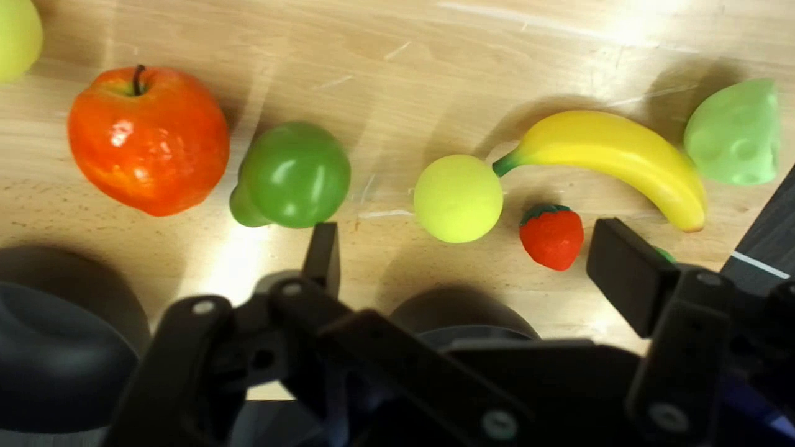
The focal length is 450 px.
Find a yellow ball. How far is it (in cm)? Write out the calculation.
Pixel: (456, 190)
Opposite edges: (413, 198), (502, 198)
Apparent size = 502 − 413 = 89 px
Real size ≈ 5.8 cm
Depth = focal length × real size ÷ apparent size = 450 × 5.8 ÷ 89 = 29.3 cm
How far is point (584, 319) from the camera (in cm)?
43.4
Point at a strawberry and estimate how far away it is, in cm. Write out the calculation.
Pixel: (550, 228)
Opposite edges: (521, 223), (581, 246)
Apparent size = √((581 − 521)² + (246 − 223)²) = 64 px
Real size ≈ 4.5 cm
Depth = focal length × real size ÷ apparent size = 450 × 4.5 ÷ 64 = 31.6 cm
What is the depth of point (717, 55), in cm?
29.5
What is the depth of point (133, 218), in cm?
33.2
